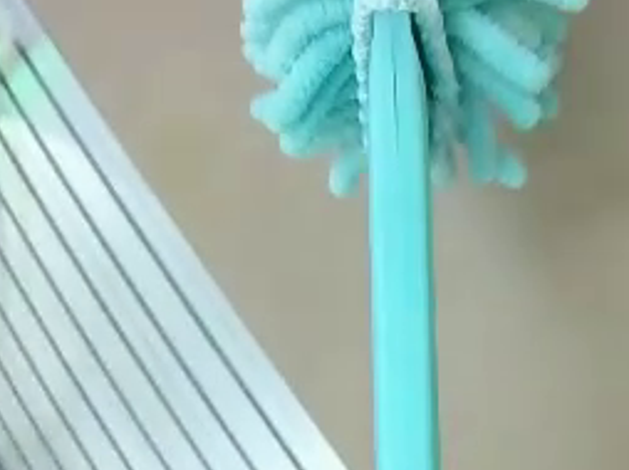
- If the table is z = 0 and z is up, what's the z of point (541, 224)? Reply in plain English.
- Point (541, 224) is 0.0 inches above the table.
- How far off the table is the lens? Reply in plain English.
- The camera is 13.6 inches above the table.
